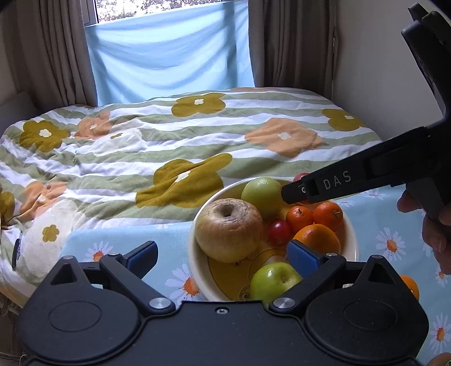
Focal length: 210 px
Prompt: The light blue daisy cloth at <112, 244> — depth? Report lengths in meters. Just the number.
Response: 0.271

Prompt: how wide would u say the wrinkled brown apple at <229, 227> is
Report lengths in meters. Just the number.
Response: 0.072

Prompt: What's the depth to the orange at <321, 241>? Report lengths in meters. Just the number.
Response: 0.200

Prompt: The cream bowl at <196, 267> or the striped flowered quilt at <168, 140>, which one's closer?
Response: cream bowl

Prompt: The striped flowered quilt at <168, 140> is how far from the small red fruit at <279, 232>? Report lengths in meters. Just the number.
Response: 0.679

